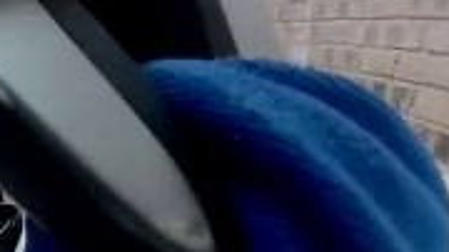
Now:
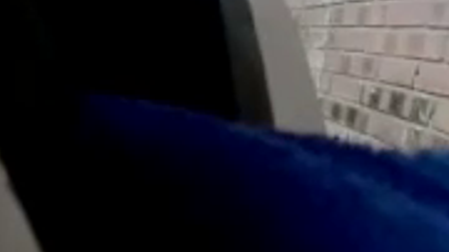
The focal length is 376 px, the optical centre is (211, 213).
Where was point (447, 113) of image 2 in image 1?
[427, 100]
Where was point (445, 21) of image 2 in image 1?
[422, 11]
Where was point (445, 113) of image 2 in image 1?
[424, 100]
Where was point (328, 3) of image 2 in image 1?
out of view
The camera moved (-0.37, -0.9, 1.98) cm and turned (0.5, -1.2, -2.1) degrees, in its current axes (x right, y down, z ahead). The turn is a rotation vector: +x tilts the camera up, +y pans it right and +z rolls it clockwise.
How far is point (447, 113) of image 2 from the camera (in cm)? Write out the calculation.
Match in image 1: (427, 100)
Lens distortion: too large to triangulate
Depth ≈ 58.4 cm
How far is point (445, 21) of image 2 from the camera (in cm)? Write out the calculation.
Match in image 1: (422, 11)
Lens distortion: too large to triangulate
Depth ≈ 56.1 cm
